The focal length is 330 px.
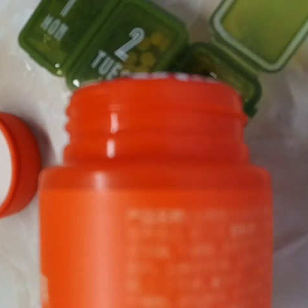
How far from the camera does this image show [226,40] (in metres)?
0.100

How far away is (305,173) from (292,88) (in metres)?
0.032

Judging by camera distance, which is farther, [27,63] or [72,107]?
[27,63]

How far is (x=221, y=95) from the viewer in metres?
0.061

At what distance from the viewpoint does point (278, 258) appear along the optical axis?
117mm

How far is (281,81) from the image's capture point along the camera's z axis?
0.379 ft

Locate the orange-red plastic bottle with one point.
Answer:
(156,212)

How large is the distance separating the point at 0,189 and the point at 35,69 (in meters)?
0.059

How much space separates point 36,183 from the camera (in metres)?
0.142

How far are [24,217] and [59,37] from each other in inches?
3.34

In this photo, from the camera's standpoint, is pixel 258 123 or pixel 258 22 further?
pixel 258 123

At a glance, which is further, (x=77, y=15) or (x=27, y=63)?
(x=27, y=63)

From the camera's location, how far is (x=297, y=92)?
4.49 inches

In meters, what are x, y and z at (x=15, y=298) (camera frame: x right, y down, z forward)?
(-0.070, 0.074, 0.151)

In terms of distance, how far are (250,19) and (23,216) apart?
0.128m

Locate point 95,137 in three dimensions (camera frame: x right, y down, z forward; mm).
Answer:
(-11, -3, 60)

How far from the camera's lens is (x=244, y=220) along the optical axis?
0.181 ft

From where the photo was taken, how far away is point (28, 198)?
0.464ft
